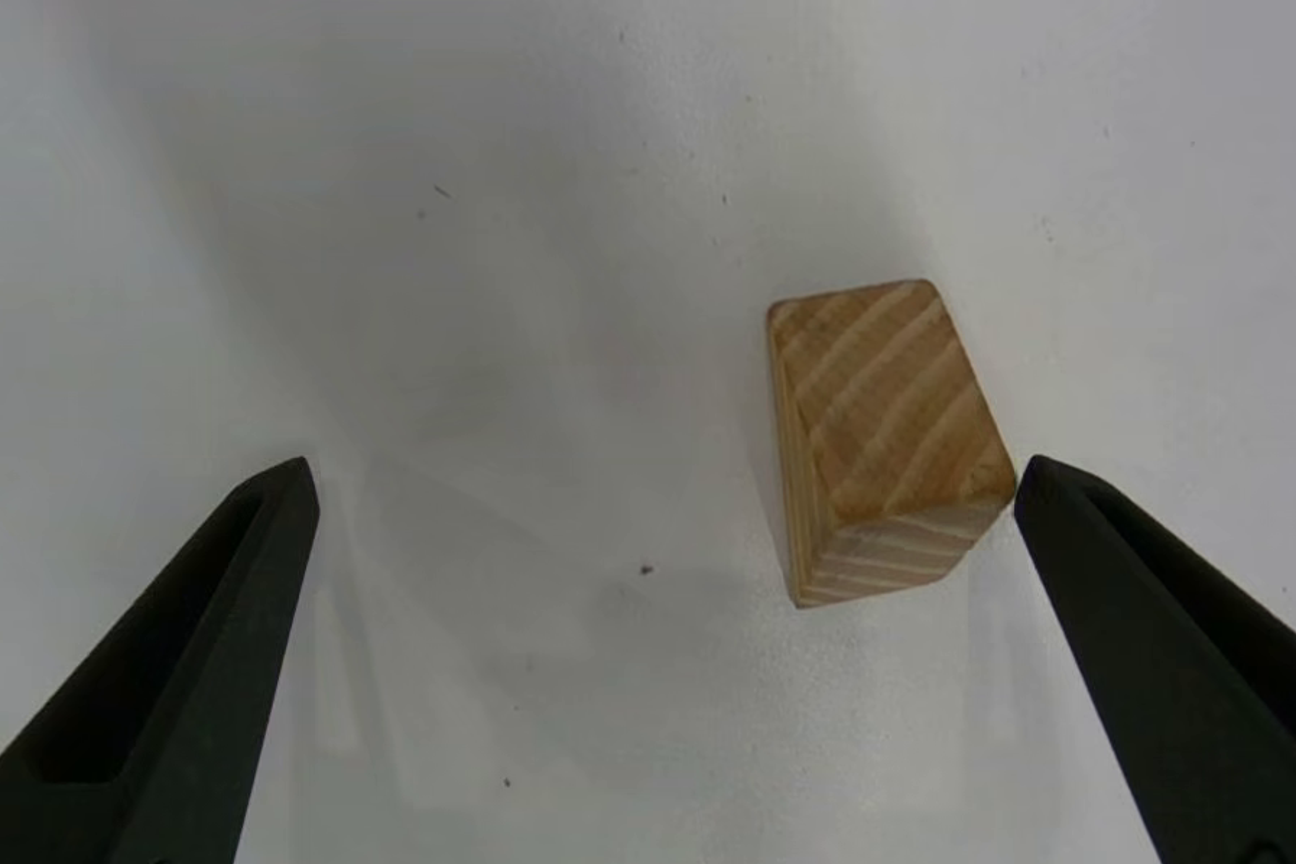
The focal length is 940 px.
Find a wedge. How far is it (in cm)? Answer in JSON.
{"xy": [883, 437], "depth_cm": 12.4}
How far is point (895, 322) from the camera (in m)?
0.131
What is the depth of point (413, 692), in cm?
14.8
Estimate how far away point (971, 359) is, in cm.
14.1
